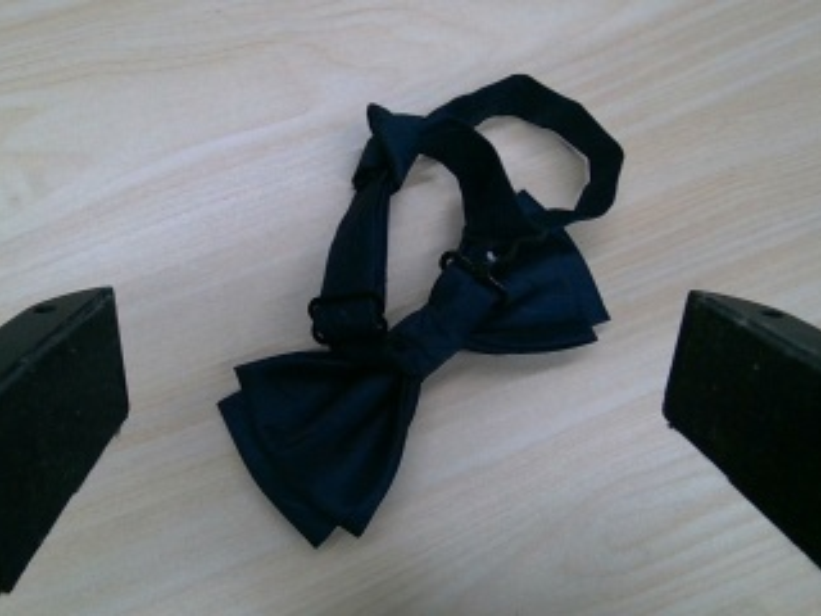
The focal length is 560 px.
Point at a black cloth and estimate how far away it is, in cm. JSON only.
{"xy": [321, 406], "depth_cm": 15.7}
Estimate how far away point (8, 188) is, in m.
0.168
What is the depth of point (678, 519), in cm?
16.7
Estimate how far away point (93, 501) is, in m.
0.155
